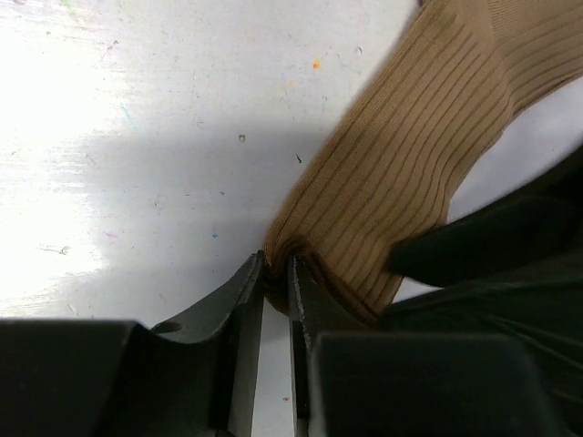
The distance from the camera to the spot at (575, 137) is 223 mm.
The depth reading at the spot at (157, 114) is 126 mm.
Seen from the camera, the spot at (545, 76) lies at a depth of 184 mm.
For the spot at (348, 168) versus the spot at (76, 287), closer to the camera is the spot at (76, 287).
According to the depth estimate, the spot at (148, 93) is 124 mm from the camera.
